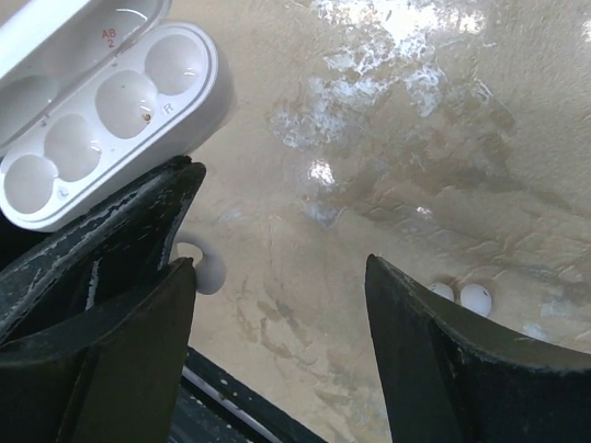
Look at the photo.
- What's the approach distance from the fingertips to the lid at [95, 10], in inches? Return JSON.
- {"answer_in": 0.2}
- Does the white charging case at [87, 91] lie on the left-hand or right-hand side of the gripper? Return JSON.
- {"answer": "left"}
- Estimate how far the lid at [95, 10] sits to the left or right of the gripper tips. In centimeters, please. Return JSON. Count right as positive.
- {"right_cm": -3.6}
